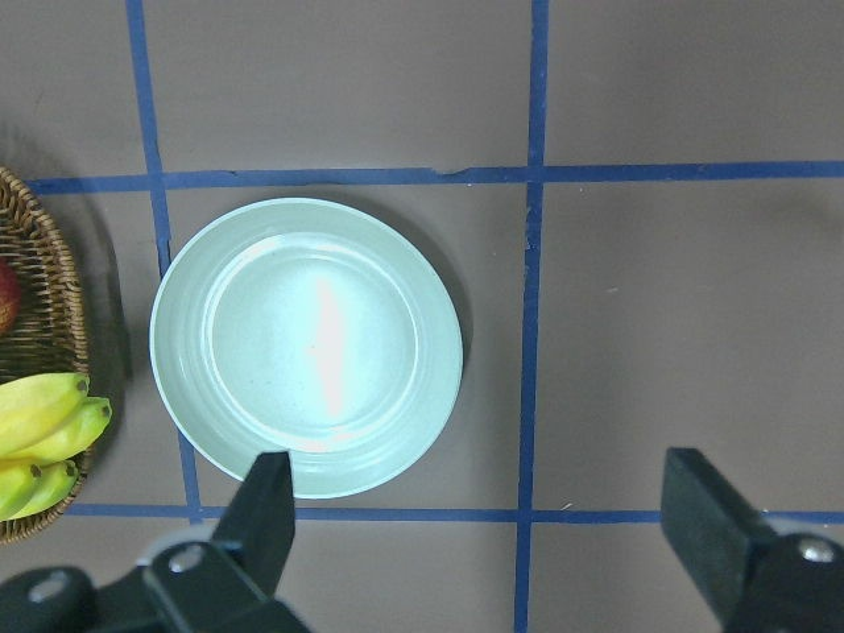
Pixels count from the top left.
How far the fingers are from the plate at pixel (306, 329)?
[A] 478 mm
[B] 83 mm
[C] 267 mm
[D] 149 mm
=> [C]
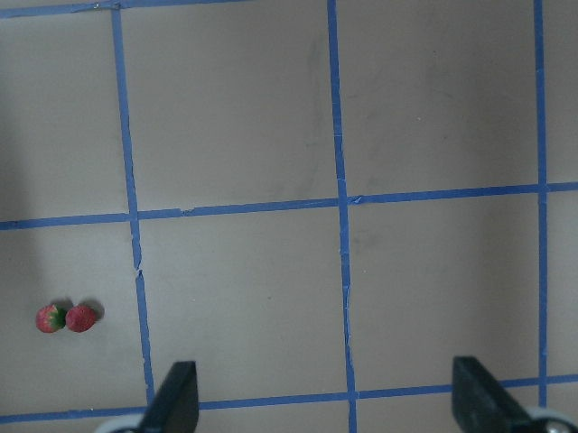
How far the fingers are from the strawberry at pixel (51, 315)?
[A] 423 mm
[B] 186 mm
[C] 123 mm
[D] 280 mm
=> [A]
